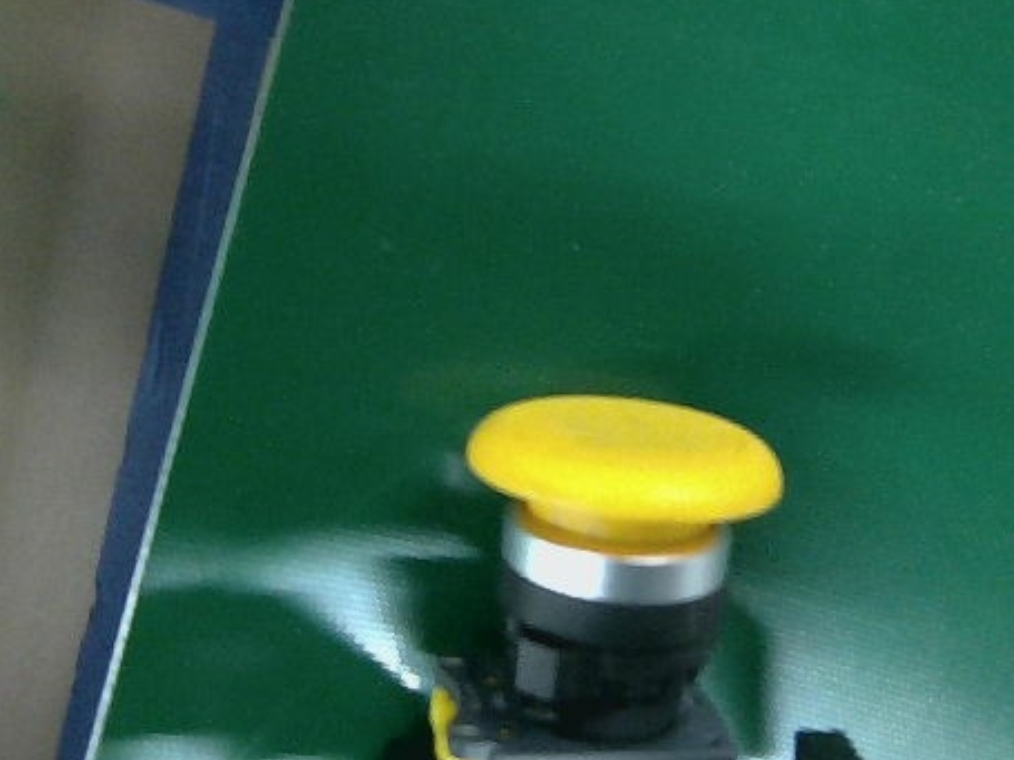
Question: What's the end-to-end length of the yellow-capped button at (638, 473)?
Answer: Best guess, 39mm.

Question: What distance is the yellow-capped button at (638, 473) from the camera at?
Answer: It's about 121mm away.

